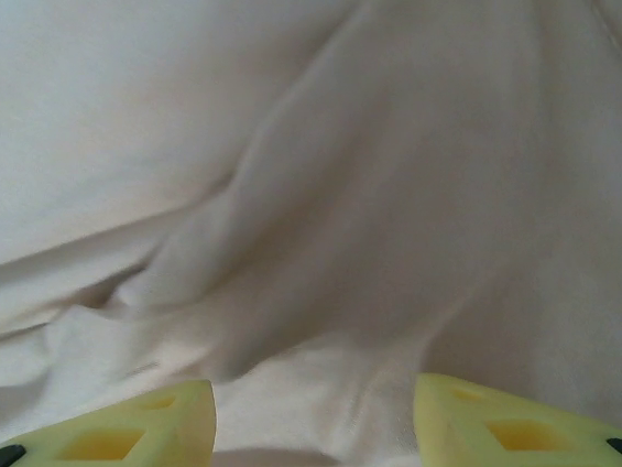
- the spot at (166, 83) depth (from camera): 10.0 cm
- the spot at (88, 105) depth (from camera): 10.8 cm
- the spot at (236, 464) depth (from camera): 12.4 cm
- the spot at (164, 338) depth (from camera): 12.1 cm
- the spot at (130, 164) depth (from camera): 10.9 cm
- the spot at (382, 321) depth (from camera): 10.1 cm
